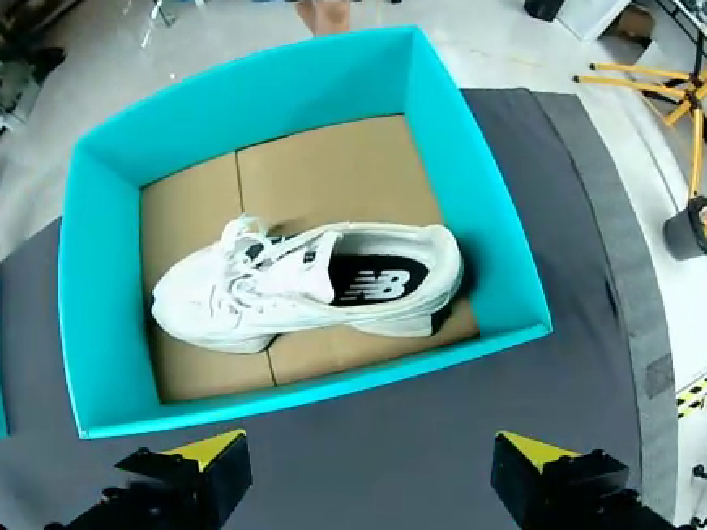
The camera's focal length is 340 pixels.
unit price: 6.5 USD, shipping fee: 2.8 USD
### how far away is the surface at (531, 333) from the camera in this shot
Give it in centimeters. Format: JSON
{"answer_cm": 19.2}

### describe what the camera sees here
A white lace-up sneaker sits in an open turquoise box with a brown bottom on a dark grey surface, with two black and yellow gripper parts at the bottom edge.

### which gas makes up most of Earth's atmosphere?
nitrogen

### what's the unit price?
6.5 USD

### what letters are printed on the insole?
NB, in white

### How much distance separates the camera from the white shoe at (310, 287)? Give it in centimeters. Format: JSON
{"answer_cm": 22.5}

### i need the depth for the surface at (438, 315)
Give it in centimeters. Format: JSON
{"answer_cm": 32.7}

